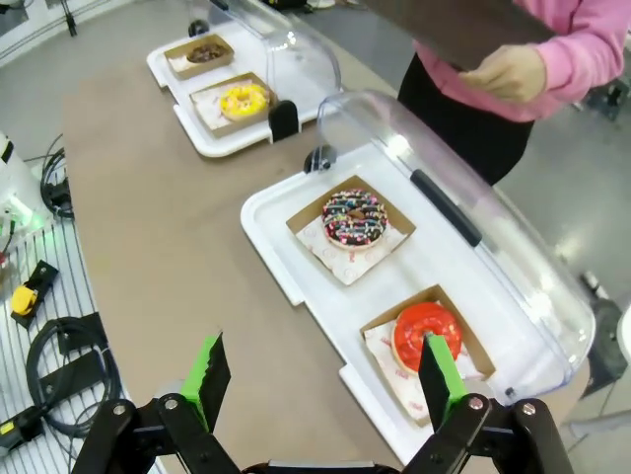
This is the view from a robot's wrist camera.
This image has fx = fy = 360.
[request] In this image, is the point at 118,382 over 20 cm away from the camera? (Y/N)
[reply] Y
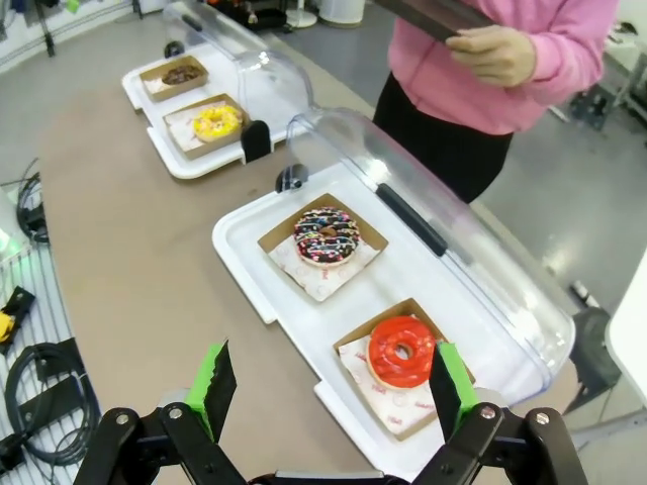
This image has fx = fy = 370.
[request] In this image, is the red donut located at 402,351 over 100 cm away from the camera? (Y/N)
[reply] N
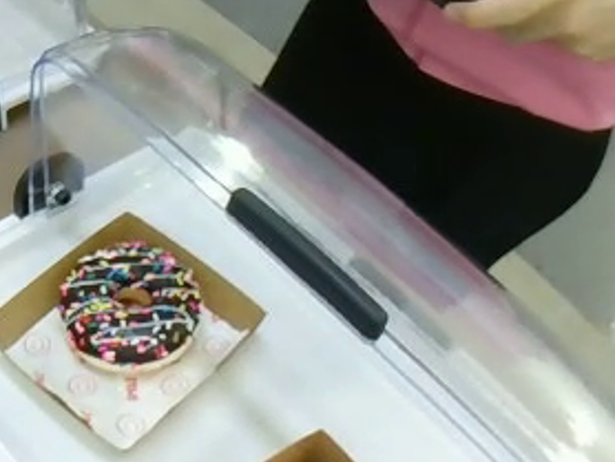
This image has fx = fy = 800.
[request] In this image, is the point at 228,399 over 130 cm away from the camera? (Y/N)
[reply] N
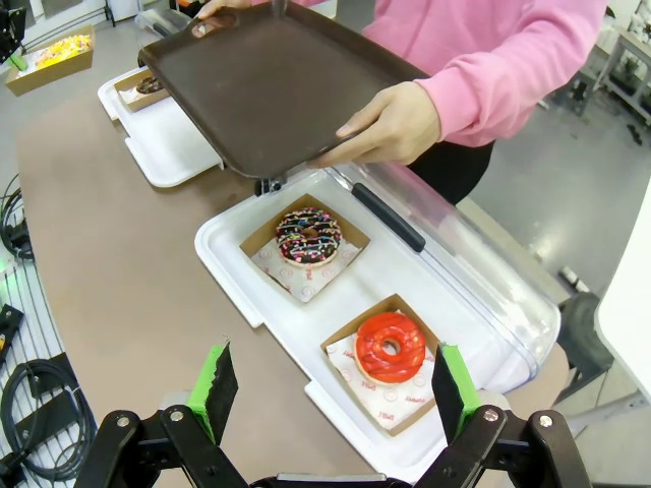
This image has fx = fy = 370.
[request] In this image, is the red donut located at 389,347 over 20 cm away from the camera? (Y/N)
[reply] Y
